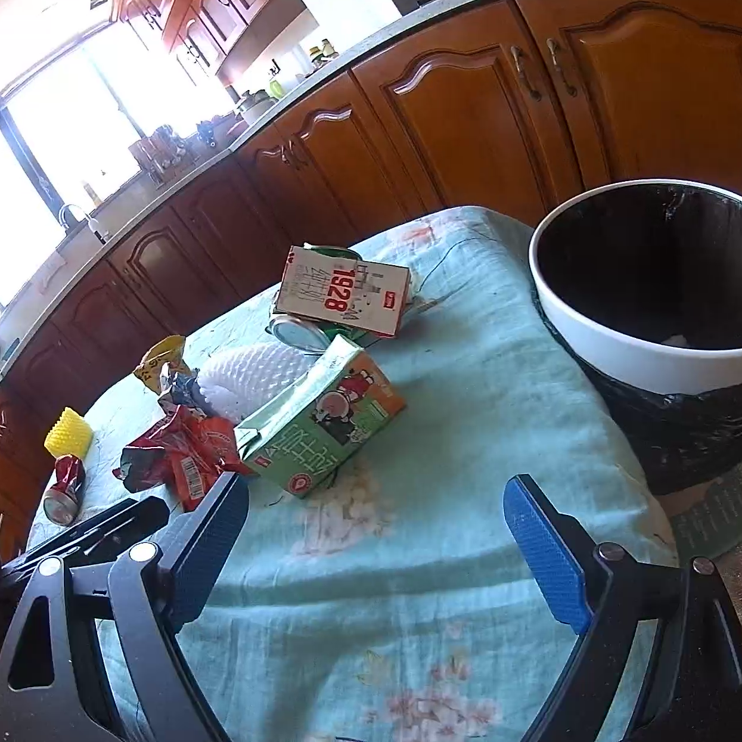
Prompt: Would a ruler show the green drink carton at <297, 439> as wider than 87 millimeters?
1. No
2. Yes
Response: 1.

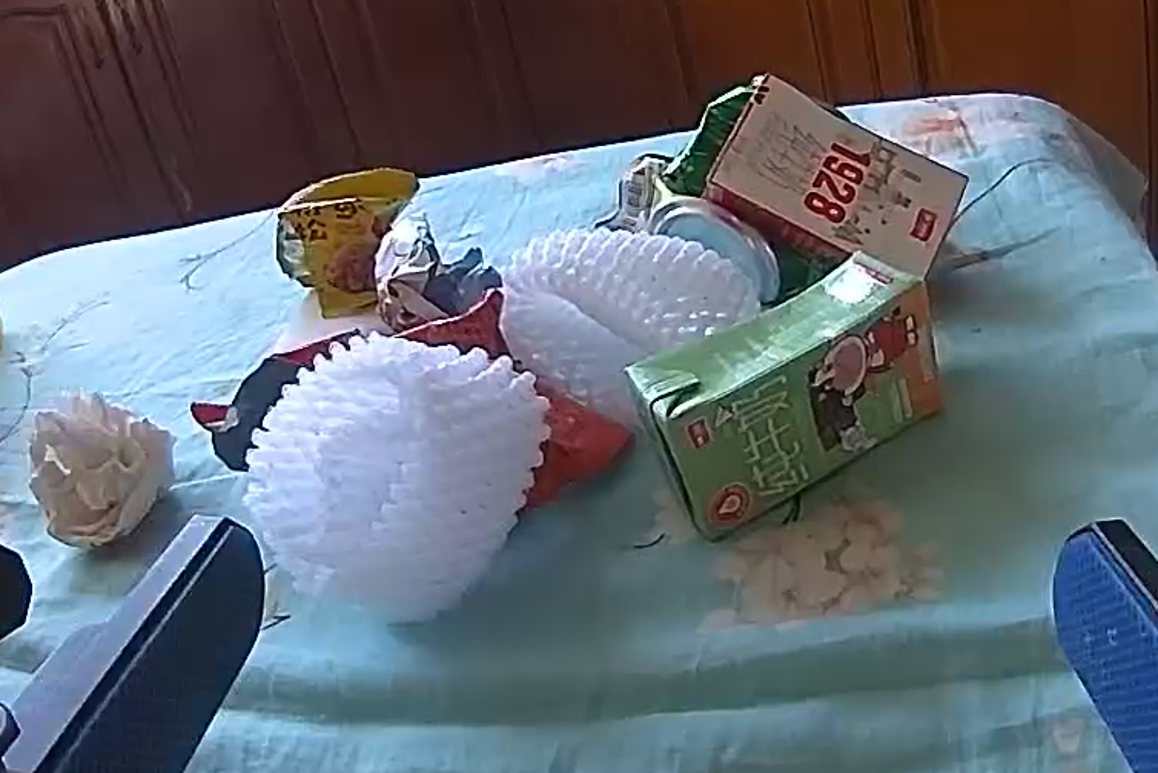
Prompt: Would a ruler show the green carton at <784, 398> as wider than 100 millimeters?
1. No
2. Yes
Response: 1.

